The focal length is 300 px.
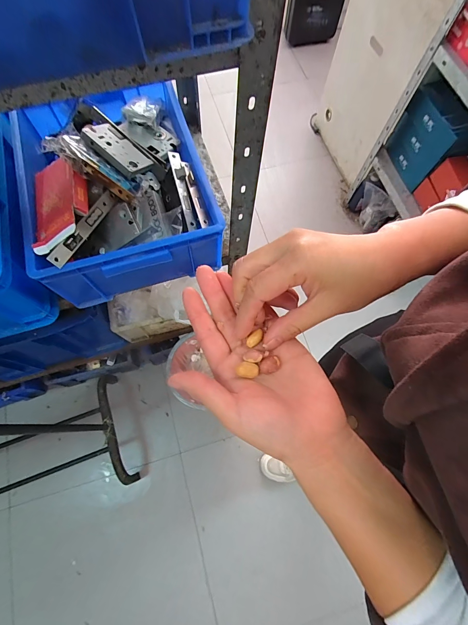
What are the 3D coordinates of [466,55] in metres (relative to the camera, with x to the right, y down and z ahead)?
(0.620, -0.686, 0.805)

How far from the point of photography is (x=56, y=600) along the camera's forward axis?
3.050 ft

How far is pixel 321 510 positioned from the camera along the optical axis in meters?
0.191

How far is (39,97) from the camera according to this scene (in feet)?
0.857

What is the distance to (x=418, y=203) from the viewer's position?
1.121 metres

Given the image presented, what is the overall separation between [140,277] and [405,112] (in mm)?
1115

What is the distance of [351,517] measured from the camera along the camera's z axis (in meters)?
0.182

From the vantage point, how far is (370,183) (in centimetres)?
127.3

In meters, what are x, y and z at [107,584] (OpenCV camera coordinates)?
(-0.394, 0.848, 0.943)

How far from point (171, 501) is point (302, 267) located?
1117 mm

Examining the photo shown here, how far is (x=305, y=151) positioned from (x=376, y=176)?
0.448 metres

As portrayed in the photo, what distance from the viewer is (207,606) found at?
0.940 m

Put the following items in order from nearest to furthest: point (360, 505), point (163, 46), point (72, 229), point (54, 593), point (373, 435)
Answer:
1. point (360, 505)
2. point (163, 46)
3. point (373, 435)
4. point (72, 229)
5. point (54, 593)

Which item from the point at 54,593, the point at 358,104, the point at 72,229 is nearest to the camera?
the point at 72,229

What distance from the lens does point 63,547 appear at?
3.180 feet

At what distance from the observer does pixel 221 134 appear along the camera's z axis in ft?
1.969

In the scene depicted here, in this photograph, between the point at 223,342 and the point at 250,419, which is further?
the point at 223,342

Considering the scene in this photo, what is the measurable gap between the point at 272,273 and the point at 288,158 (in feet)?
5.219

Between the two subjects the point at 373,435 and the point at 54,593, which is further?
the point at 54,593

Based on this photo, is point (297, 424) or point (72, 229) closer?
point (297, 424)

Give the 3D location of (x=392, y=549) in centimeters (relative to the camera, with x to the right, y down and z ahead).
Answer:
(9.2, 13.7, 17.4)

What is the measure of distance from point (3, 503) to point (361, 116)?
1986mm

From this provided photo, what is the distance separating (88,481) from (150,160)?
1.039 meters
